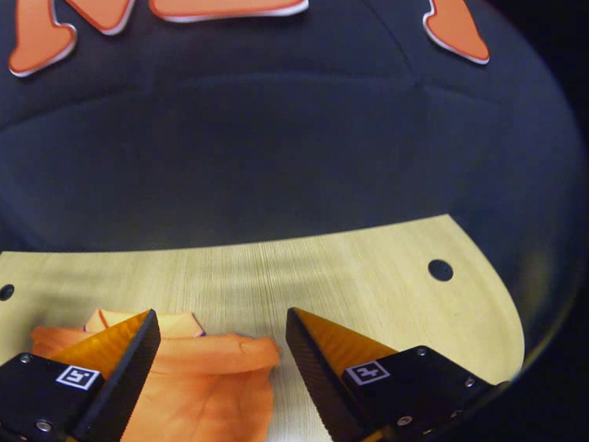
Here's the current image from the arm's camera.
is the surface at x=201, y=265 closer than 88 centimetres to the camera
Return a boolean.
true
So how far away from us is the table at x=214, y=274 in this picture in centimetres?
The camera is 35.9 centimetres from the table at x=214, y=274.
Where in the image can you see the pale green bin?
I can't find the pale green bin in this picture.
